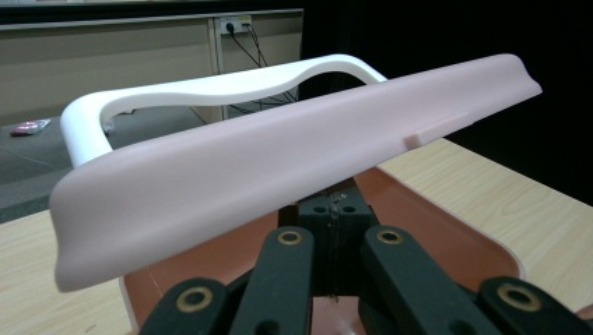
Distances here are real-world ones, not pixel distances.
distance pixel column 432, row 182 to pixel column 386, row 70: 35.1 inches
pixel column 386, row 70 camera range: 49.0 inches
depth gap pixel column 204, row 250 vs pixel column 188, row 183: 7.9 inches
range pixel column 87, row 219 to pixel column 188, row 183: 0.9 inches
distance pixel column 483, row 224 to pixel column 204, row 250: 14.0 inches
